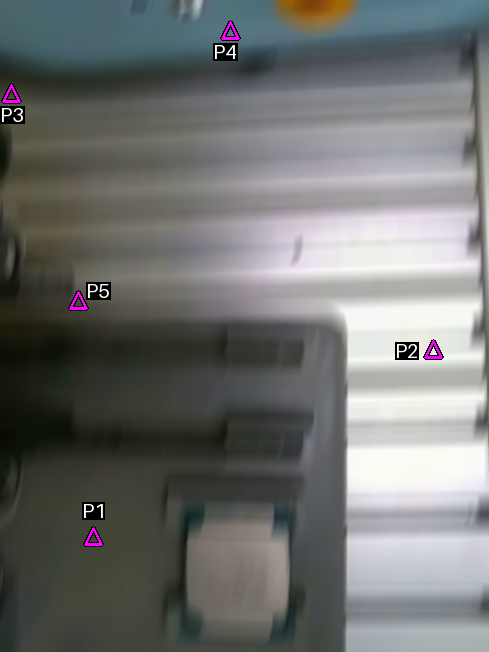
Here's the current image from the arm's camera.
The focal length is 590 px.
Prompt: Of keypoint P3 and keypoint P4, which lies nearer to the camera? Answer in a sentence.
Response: Keypoint P4 is closer to the camera.

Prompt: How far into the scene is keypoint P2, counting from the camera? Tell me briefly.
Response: Approximately 26.1 cm.

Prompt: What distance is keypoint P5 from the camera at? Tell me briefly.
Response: Depth: 26.7 cm.

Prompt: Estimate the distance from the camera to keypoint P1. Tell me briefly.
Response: Estimated at 25.8 cm.

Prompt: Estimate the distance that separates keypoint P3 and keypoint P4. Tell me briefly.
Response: ~11.3 cm

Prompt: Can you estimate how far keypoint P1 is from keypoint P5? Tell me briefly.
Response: Roughly 10.5 cm in a straight line.

